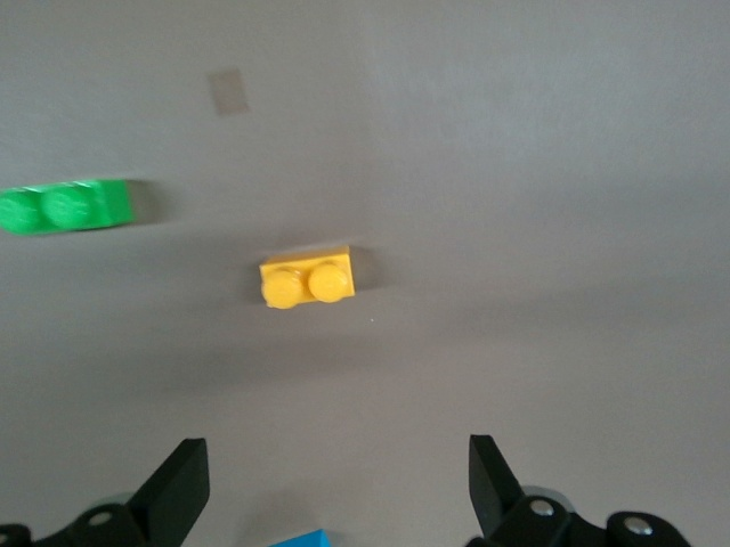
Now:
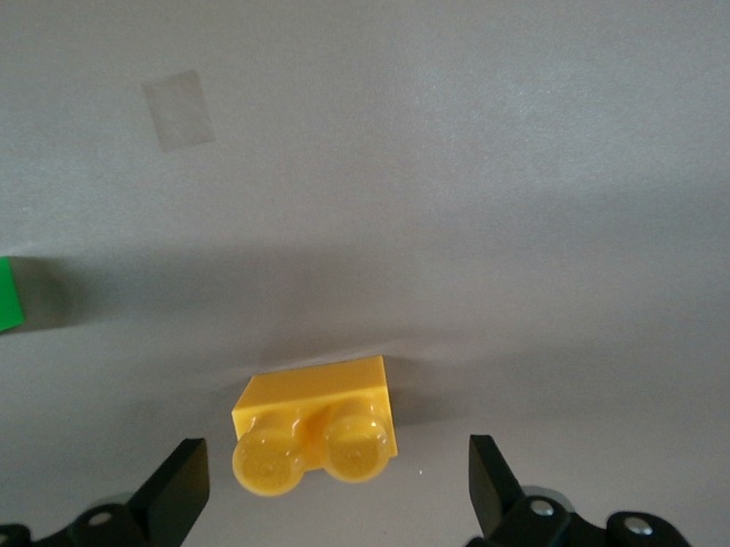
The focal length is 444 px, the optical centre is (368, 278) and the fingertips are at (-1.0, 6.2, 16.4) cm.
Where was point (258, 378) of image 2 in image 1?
[274, 256]
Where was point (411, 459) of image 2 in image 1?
[365, 311]
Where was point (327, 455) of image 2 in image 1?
[312, 289]
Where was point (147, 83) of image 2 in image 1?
[209, 74]
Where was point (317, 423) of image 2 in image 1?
[307, 275]
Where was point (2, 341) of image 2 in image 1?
[120, 231]
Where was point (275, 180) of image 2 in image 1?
[286, 137]
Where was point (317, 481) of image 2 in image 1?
[307, 308]
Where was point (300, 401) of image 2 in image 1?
[298, 262]
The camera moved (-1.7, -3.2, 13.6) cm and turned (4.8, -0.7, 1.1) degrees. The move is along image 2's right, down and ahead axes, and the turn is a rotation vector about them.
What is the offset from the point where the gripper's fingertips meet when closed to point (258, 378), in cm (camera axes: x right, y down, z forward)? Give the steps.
Match in image 1: (274, 256)
Lens distortion: small
With the camera's turn undone = (274, 256) rotated by (-4.8, 0.7, -1.1) degrees = (280, 295)
Parallax in y = 295 - 378 = -83 px
Pixels from centre = 295 - 278 = 17 px
Depth = (focal length × move down - pixels from centre × move ahead) / parallax = (444 × (-3.2) - 17 × 13.6) / (-83) = (-1420.8 - 231.2) / (-83) = -1652 / (-83) = 19.9 cm
Right of the camera = (x - centre x) × depth / focal length = (258 - 368) × 19.9 / 444 = -4.9 cm
Down from the camera = (y - centre y) × depth / focal length = (378 - 278) × 19.9 / 444 = 4.5 cm
Offset = (right, down, depth) - fingertips = (-4.9, 4.5, 19.9) - (-1.0, 6.2, 16.4) = (-3.9, -1.7, 3.5) cm
Between the fingers? no
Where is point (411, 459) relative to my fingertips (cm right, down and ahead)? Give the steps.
Match in image 1: (365, 311)
Lens distortion: small
With the camera's turn undone = (365, 311) rotated by (-4.8, 0.7, -1.1) degrees = (371, 349)
Parallax in y = 349 - 459 = -110 px
Pixels from centre = 349 - 278 = 71 px
Depth = (focal length × move down - pixels from centre × move ahead) / parallax = (444 × (-3.2) - 71 × 13.6) / (-110) = (-1420.8 - 965.6) / (-110) = -2386.4 / (-110) = 21.7 cm
Right of the camera = (x - centre x) × depth / focal length = (411 - 368) × 21.7 / 444 = 2.1 cm
Down from the camera = (y - centre y) × depth / focal length = (459 - 278) × 21.7 / 444 = 8.8 cm
Offset = (right, down, depth) - fingertips = (2.1, 8.8, 21.7) - (-1.0, 6.2, 16.4) = (3.1, 2.6, 5.3) cm
Between the fingers? no
